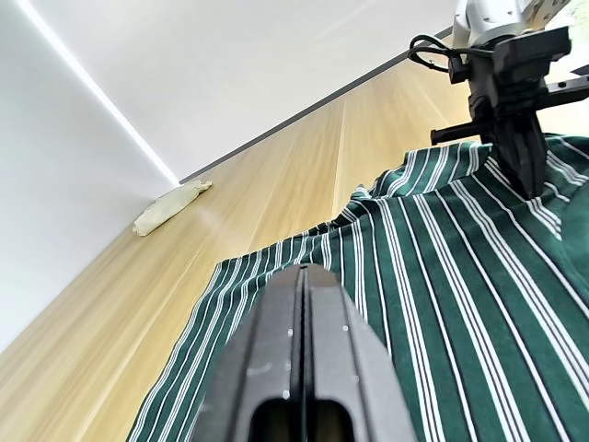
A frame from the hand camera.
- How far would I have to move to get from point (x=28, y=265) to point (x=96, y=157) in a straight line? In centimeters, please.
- 34.0cm
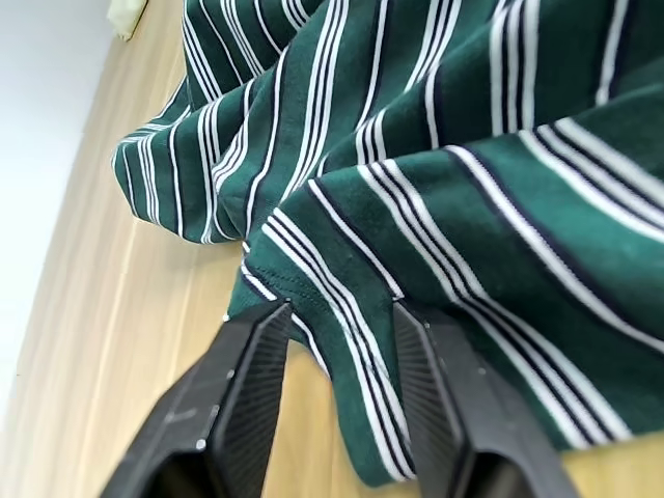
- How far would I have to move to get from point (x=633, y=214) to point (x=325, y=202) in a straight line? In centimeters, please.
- 7.5cm
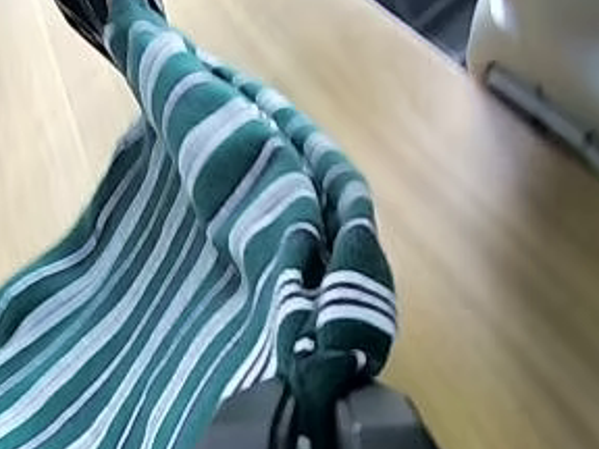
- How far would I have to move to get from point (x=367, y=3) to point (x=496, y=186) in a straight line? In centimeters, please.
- 12.0cm
